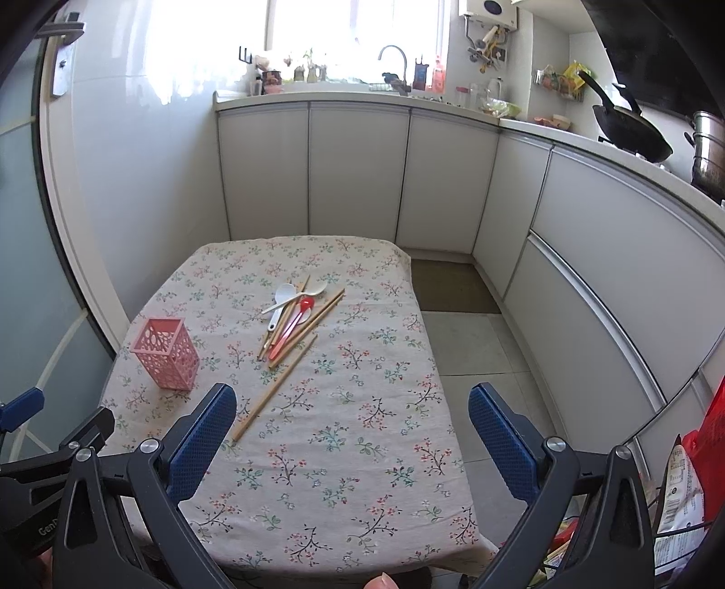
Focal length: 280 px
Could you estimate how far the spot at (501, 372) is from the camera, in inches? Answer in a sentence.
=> Along the camera's viewing axis, the spot at (501, 372) is 33.4 in out.
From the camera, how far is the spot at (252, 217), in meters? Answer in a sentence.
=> The range from the camera to the spot at (252, 217) is 1.192 m.
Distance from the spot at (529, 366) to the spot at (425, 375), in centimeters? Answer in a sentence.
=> The distance from the spot at (425, 375) to the spot at (529, 366) is 65.8 cm.
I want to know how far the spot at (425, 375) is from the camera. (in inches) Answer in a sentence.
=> The spot at (425, 375) is at a depth of 17.5 in.
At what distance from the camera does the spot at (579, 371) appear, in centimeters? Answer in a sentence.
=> The z-distance from the camera to the spot at (579, 371) is 55.6 cm.
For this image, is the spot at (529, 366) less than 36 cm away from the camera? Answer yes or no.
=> no
